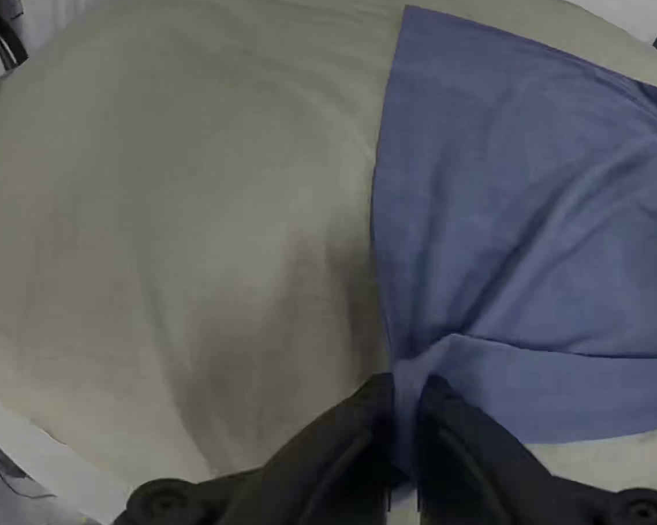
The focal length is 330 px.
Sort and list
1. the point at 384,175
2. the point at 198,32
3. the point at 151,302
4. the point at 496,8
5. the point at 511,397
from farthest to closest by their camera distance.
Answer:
the point at 496,8, the point at 198,32, the point at 384,175, the point at 151,302, the point at 511,397

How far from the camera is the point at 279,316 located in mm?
152

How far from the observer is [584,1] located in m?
0.581

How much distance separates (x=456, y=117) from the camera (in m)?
0.215

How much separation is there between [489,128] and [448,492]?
23.2cm

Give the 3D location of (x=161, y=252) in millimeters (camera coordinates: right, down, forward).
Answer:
(-93, -4, 169)

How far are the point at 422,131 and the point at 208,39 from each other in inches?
10.64

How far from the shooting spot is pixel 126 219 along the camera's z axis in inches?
7.08

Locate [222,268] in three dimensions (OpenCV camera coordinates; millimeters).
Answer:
(-54, 3, 163)

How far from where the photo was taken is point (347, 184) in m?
0.186

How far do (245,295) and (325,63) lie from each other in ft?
0.703

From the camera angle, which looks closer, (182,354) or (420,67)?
(182,354)

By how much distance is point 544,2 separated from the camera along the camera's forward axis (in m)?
0.512

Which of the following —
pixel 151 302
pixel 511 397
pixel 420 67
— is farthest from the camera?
pixel 420 67

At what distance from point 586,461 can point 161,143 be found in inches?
13.02

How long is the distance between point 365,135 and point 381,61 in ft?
0.371

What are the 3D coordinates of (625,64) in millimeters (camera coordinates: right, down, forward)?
(517, -369, 342)

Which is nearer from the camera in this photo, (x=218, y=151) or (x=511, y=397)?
(x=511, y=397)

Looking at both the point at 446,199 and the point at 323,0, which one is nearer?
the point at 446,199

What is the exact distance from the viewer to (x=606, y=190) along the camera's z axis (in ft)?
0.557

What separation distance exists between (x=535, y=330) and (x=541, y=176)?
0.111 metres

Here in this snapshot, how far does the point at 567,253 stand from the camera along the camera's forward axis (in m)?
0.153

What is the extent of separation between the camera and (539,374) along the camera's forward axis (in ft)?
0.426
